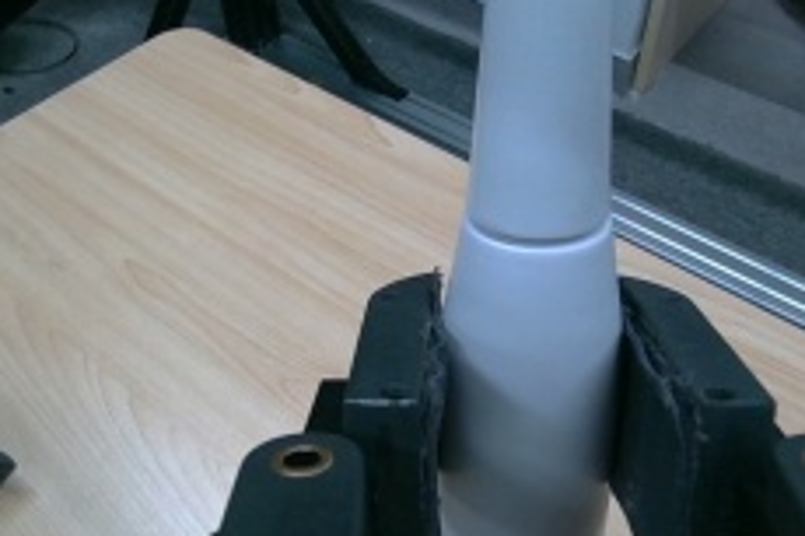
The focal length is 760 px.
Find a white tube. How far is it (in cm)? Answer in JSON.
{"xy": [533, 289], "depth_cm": 8.3}
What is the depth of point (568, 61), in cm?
7.7
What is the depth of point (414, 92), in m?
1.482
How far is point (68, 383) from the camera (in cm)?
37.1
